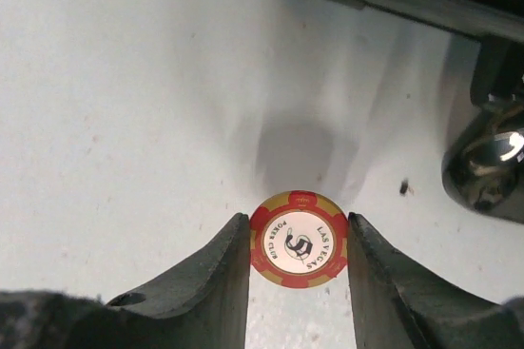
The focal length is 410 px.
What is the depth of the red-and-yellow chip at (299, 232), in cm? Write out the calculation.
True size ≈ 3.7 cm
Endpoints: (299, 191), (299, 287)
Size in the image = 287 - 191 = 96 px
Distance = focal length × true size / size in the image = 410 × 3.7 / 96 = 15.8 cm
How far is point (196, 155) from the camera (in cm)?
16.0
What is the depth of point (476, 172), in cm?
14.3
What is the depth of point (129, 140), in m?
0.157
